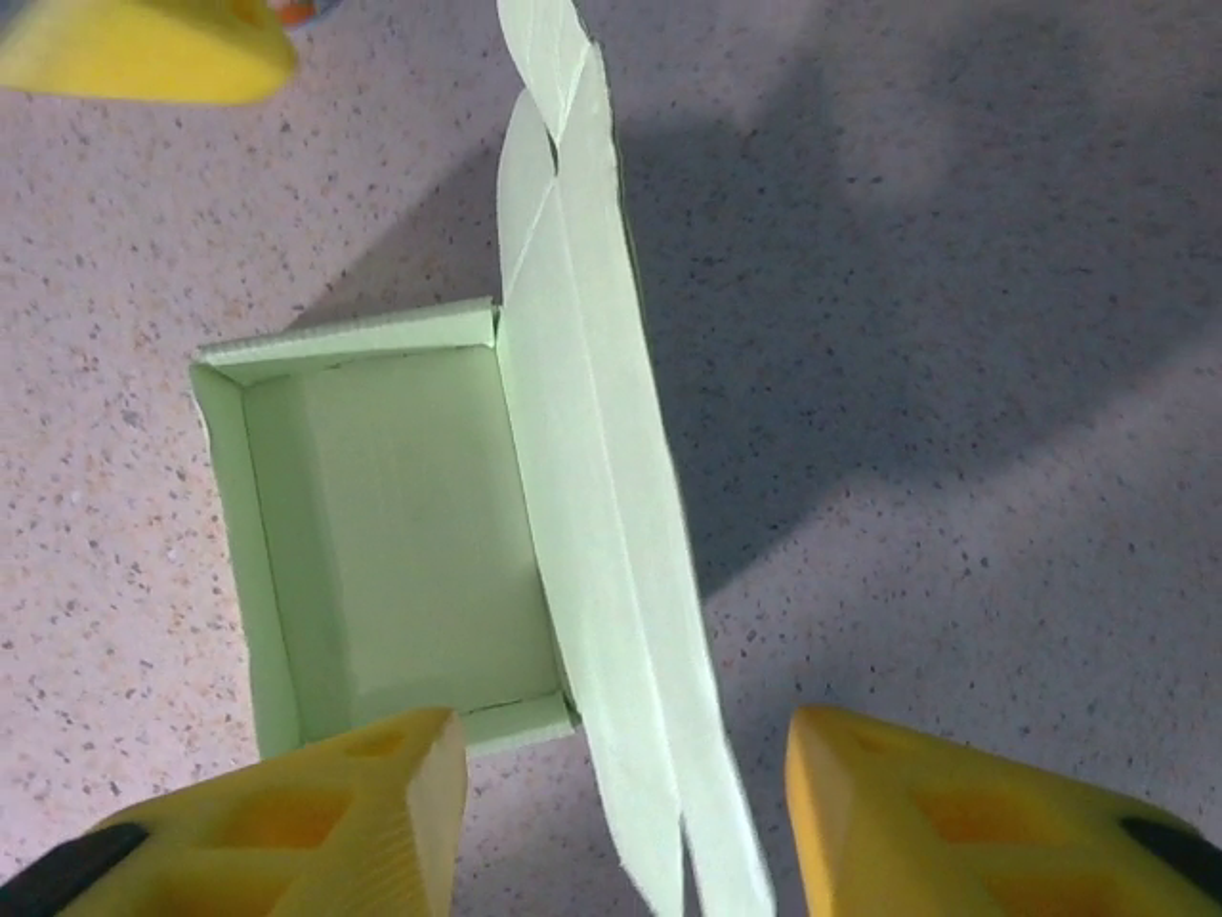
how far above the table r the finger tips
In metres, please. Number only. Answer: 0.202
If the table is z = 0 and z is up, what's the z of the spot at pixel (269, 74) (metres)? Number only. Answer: 0.180
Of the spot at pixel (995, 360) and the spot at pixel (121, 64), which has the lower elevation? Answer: spot at pixel (995, 360)
